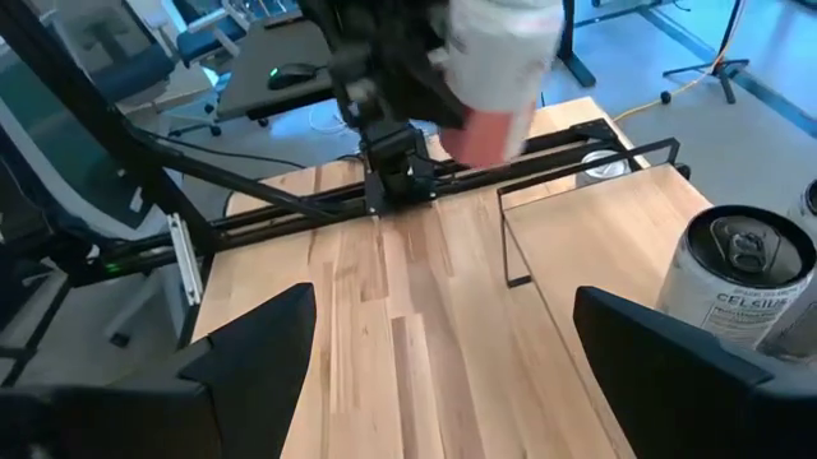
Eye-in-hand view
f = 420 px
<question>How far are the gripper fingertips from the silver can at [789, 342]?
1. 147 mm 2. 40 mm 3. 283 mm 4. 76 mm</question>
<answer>3. 283 mm</answer>
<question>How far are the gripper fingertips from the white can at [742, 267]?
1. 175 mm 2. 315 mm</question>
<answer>1. 175 mm</answer>
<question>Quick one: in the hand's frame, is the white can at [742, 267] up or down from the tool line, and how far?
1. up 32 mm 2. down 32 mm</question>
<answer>2. down 32 mm</answer>
